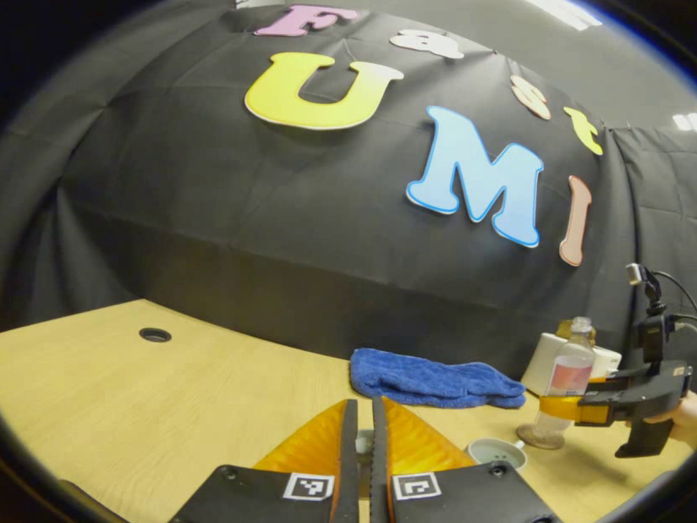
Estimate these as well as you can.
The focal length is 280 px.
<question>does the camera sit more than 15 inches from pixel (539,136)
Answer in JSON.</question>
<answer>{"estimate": true}</answer>
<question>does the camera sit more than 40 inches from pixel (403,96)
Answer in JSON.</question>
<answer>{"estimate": false}</answer>
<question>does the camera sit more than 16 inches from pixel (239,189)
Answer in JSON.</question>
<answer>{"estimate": true}</answer>
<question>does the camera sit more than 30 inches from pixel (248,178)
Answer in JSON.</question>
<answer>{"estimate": false}</answer>
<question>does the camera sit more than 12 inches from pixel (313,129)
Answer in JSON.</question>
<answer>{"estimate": true}</answer>
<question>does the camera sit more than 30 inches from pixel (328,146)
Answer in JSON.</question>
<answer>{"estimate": false}</answer>
